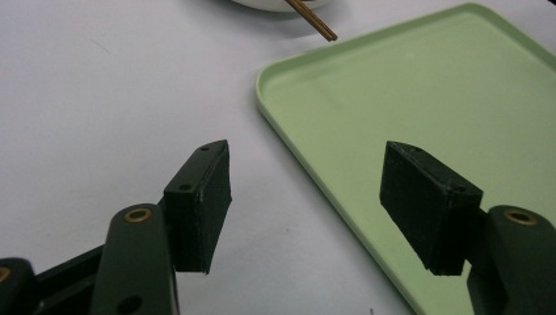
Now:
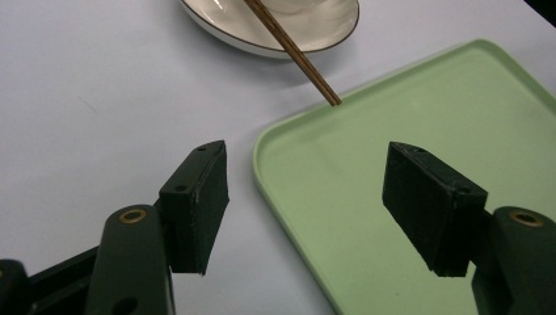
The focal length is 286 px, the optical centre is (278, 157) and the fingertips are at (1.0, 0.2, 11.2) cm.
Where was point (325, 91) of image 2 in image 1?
[321, 28]
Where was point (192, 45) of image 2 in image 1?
[195, 3]
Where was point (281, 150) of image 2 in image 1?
[283, 86]
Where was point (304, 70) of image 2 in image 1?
[301, 12]
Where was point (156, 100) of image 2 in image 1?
[163, 44]
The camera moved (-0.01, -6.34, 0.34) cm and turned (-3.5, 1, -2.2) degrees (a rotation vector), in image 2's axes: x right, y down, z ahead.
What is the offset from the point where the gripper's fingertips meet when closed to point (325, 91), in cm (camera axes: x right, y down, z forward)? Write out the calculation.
In image 1: (321, 28)
Lens distortion: small
Corrected for the turn = (321, 28) rotated by (3.5, -1, 2.2) degrees = (323, 8)
Shift in y = 8 - 91 = -83 px
Pixels from centre = 8 - 157 = -149 px
Depth = (focal length * move down - pixels from centre * move ahead) / shift = (286 * (-6.34) - (-149) * 0.34) / (-83) = (-1813.24 - (-50.66)) / (-83) = -1762.58 / (-83) = 21.2 cm
Right of the camera = (x - centre x) * depth / focal length = (325 - 278) * 21.2 / 286 = 3.5 cm
Down from the camera = (y - centre y) * depth / focal length = (91 - 157) * 21.2 / 286 = -4.9 cm
Offset = (right, down, depth) - fingertips = (3.5, -4.9, 21.2) - (1.0, 0.2, 11.2) = (2.5, -5.1, 10.0) cm
Would the fingertips close on that exact spot? no
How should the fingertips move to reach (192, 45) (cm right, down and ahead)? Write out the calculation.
In image 1: (195, 3)
Lens distortion: small
Corrected for the turn = (195, 3) rotated by (3.5, -1, 2.2) degrees = (193, -25)
Shift in y = -25 - 45 = -70 px
Pixels from centre = -25 - 157 = -182 px
Depth = (focal length * move down - pixels from centre * move ahead) / shift = (286 * (-6.34) - (-182) * 0.34) / (-70) = (-1813.24 - (-61.88)) / (-70) = -1751.36 / (-70) = 25.0 cm
Right of the camera = (x - centre x) * depth / focal length = (192 - 278) * 25.0 / 286 = -7.5 cm
Down from the camera = (y - centre y) * depth / focal length = (45 - 157) * 25.0 / 286 = -9.8 cm
Offset = (right, down, depth) - fingertips = (-7.5, -9.8, 25.0) - (1.0, 0.2, 11.2) = (-8.5, -10.0, 13.8) cm
Would the fingertips close on that exact spot? no
